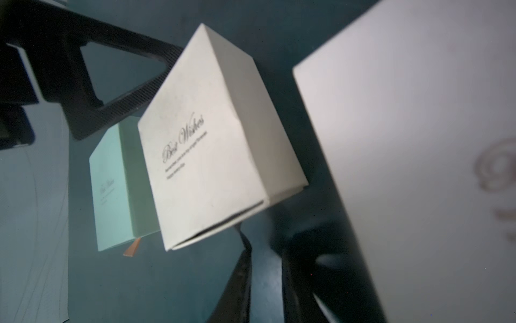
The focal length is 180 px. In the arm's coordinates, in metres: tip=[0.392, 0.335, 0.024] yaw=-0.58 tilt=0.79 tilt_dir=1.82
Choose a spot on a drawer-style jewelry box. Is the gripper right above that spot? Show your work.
Drawer-style jewelry box: at (212, 157)
Where the gripper would land: (280, 255)
Gap right in the image ~ -0.012 m
Gap up in the image ~ 0.051 m
Image right, in the arm's axes = (cos(yaw), sin(yaw)) = (cos(-0.58), sin(-0.58)) = (0.836, -0.548)
Image up, in the arm's axes = (-sin(yaw), cos(yaw)) = (0.548, 0.836)
Move = gap right * image right + gap up * image up = -0.012 * (0.836, -0.548) + 0.051 * (0.548, 0.836) = (0.018, 0.049) m
Target = tip + move = (0.392, 0.335) + (0.018, 0.049) = (0.410, 0.384) m
Length of the move = sqrt(0.018**2 + 0.049**2) = 0.052 m
Lined up (within 0.02 m)? 0.052 >= 0.02, so no
